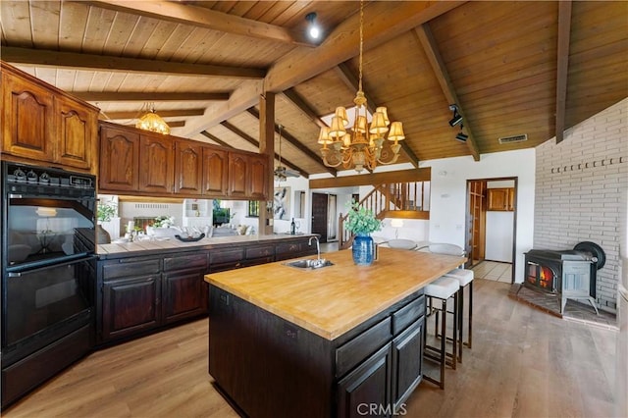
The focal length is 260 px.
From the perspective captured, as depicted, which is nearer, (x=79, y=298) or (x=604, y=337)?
(x=79, y=298)

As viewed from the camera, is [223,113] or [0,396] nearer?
[0,396]

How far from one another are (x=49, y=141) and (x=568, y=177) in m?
7.00

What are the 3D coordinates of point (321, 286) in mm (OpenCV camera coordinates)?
(49, 512, 1715)

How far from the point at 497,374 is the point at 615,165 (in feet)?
12.8

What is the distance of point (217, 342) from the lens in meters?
1.95

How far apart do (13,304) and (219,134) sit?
7.17 meters

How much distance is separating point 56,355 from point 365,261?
268cm

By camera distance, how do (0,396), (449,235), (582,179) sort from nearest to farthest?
(0,396) → (582,179) → (449,235)

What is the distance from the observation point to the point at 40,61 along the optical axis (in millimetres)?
2666

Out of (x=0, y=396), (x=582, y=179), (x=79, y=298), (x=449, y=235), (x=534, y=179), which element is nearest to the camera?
(x=0, y=396)

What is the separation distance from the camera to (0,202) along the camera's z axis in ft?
5.79

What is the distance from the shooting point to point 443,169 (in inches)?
248

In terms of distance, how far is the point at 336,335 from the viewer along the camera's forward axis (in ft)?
3.63

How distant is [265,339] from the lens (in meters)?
1.52

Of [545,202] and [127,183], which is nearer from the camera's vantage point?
[127,183]

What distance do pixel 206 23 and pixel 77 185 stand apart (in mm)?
1961

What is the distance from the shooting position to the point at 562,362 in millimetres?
2457

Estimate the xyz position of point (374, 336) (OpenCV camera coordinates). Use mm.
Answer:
(342, 720, 1461)

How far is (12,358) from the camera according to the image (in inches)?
71.3

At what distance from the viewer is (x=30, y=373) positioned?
6.31 feet

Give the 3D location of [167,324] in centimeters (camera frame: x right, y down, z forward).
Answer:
(-168, 132, 295)

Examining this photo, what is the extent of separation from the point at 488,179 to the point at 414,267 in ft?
15.0
